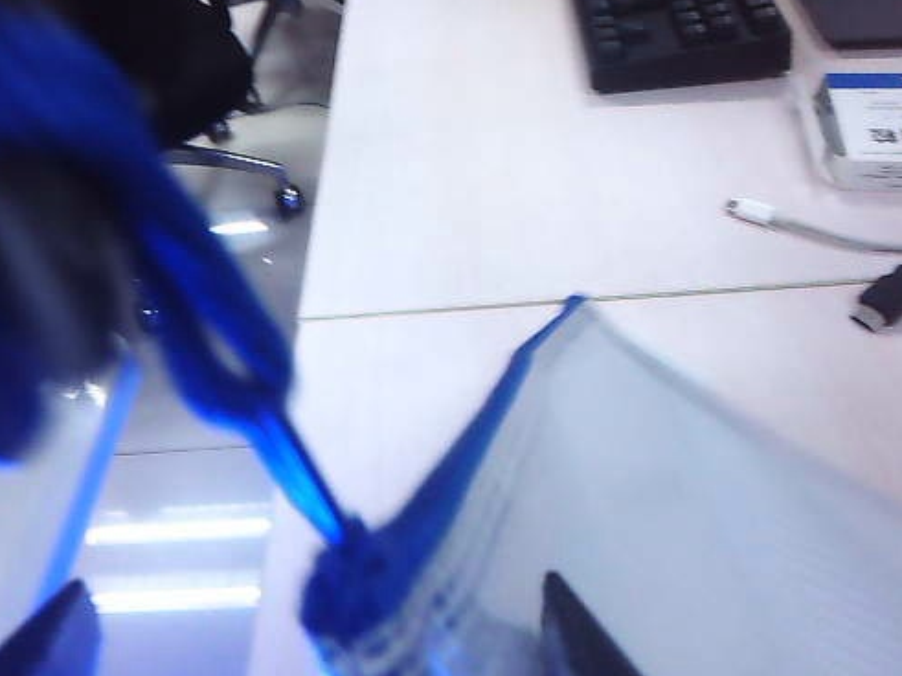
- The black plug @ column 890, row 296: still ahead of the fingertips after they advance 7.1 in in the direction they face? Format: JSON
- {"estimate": true}
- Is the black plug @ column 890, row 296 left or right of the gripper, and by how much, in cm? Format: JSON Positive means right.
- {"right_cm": 24.8}
